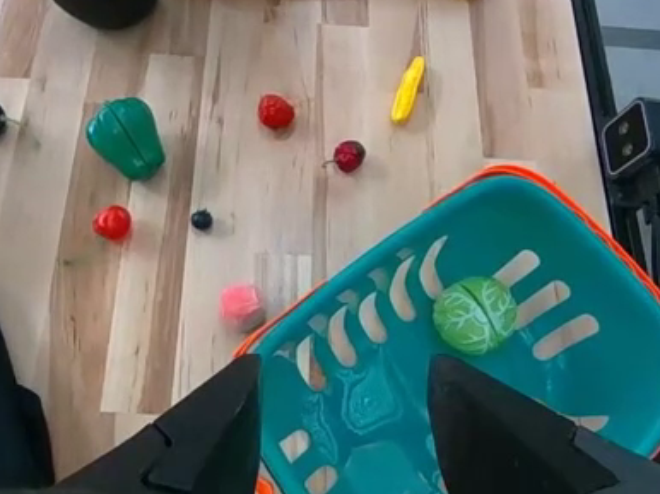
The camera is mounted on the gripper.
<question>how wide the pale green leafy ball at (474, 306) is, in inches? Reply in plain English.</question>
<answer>Measured across, the pale green leafy ball at (474, 306) comes to 2in.</answer>
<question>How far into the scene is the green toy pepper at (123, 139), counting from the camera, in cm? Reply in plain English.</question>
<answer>In camera coordinates, the green toy pepper at (123, 139) has a depth of 37cm.</answer>
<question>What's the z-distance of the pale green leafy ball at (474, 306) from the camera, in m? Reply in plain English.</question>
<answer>From the lens, the pale green leafy ball at (474, 306) is about 0.36m away.</answer>
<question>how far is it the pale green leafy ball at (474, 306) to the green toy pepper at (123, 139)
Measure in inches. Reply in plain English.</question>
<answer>The real-world distance between the pale green leafy ball at (474, 306) and the green toy pepper at (123, 139) is approximately 10in.</answer>
